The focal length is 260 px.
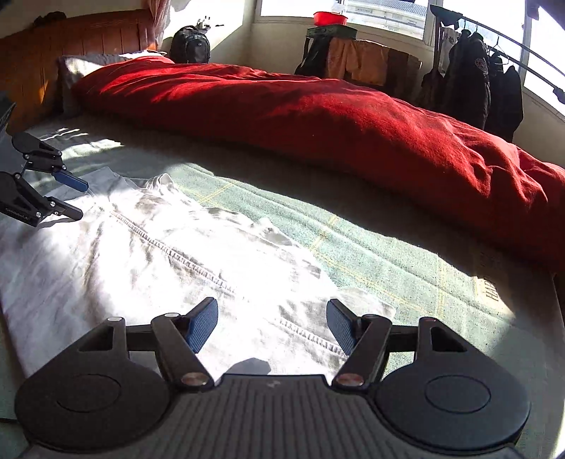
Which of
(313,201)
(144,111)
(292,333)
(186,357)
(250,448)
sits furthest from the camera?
(144,111)

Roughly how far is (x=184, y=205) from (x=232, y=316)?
0.609 ft

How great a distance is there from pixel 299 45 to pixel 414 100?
1.137m

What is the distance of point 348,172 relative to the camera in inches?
16.07

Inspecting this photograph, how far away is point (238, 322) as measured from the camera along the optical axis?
19.0cm

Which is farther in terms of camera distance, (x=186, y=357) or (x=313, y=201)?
(x=313, y=201)

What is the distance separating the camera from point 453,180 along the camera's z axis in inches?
12.61

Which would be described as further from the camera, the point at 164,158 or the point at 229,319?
the point at 164,158

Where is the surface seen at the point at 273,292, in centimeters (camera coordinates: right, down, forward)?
(0.0, 4.2, 22.0)

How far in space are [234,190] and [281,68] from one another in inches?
86.20

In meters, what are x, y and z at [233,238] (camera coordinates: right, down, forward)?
(-0.041, -0.004, 0.270)

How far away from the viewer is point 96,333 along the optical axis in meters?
0.072

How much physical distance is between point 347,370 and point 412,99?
1777 mm

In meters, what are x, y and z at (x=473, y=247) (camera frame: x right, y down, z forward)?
(0.310, 0.008, 0.322)

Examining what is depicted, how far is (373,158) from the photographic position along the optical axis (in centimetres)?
37.0

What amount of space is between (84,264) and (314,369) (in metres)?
0.236

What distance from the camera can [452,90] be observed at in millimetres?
837

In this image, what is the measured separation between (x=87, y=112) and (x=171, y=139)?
68.0 centimetres

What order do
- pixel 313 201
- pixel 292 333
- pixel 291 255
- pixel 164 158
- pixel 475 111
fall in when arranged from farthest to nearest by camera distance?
pixel 475 111, pixel 164 158, pixel 313 201, pixel 291 255, pixel 292 333

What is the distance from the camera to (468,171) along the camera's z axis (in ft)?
1.045

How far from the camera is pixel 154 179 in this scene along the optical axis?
0.353 m

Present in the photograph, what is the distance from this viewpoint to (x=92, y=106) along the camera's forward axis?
0.730 metres

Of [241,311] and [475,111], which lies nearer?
[241,311]
